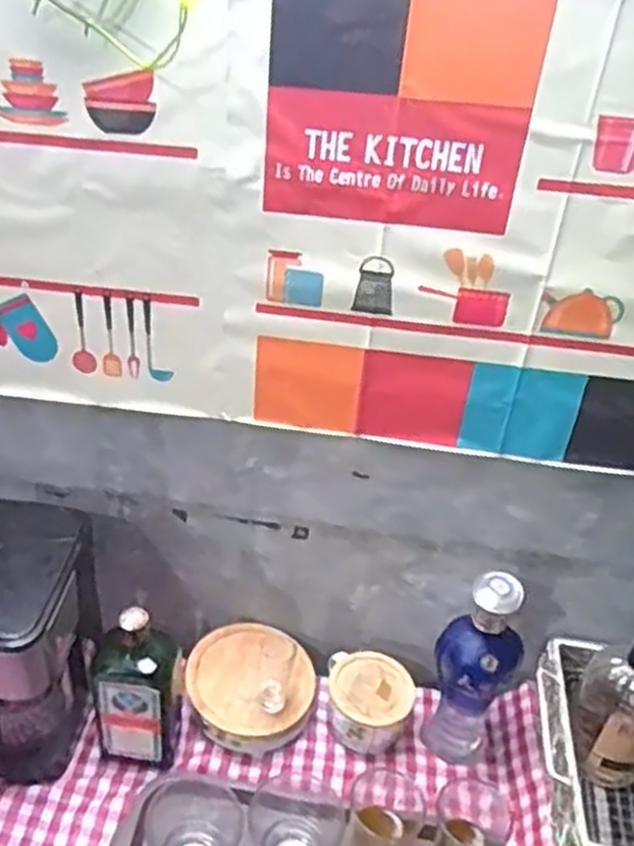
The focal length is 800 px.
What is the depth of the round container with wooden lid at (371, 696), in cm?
95.9
